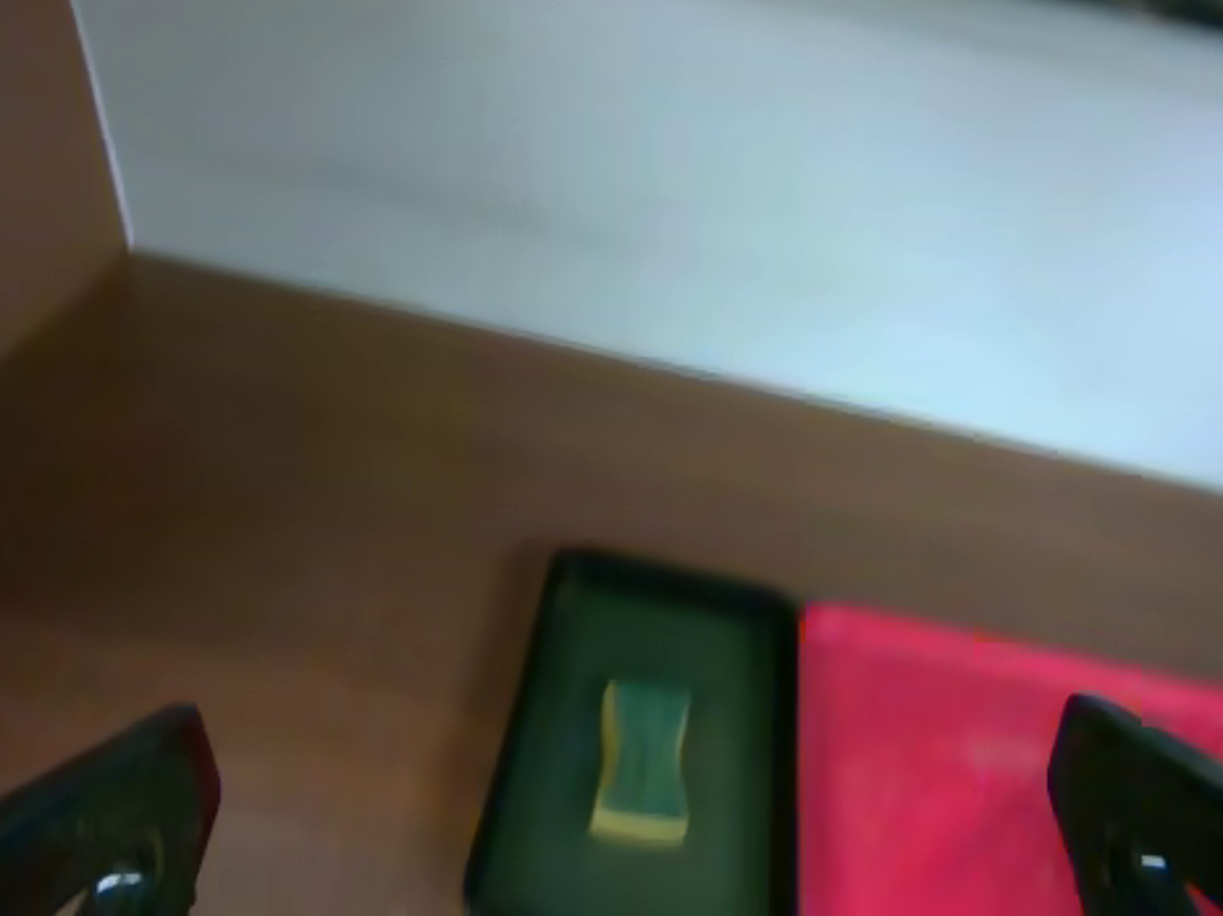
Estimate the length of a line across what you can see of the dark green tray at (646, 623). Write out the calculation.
Physical size ≈ 19.5 cm
Edges: (506, 732), (792, 734)
Size in pixels = sqrt((792 - 506)^2 + (734 - 732)^2) = 286 px
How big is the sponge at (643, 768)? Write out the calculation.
Physical size ≈ 9.8 cm
Edges: (637, 842), (651, 685)
Size in pixels = sqrt((651 - 637)^2 + (842 - 685)^2) = 158 px
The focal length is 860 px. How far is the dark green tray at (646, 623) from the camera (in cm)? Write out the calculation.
Distance from the camera = focal length * physical size / size in pixels = 860 * 19.5 / 286 = 58.6 cm
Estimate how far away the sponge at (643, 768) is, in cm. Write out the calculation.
Distance from the camera = focal length * physical size / size in pixels = 860 * 9.8 / 158 = 53.3 cm
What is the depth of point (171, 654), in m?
0.554
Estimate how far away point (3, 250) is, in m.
0.696
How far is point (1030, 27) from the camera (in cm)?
63.4
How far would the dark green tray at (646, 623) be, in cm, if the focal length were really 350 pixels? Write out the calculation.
Distance from the camera = focal length * physical size / size in pixels = 350 * 19.5 / 286 = 23.9 cm
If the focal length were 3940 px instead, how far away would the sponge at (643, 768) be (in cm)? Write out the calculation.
Distance from the camera = focal length * physical size / size in pixels = 3940 * 9.8 / 158 = 244.4 cm
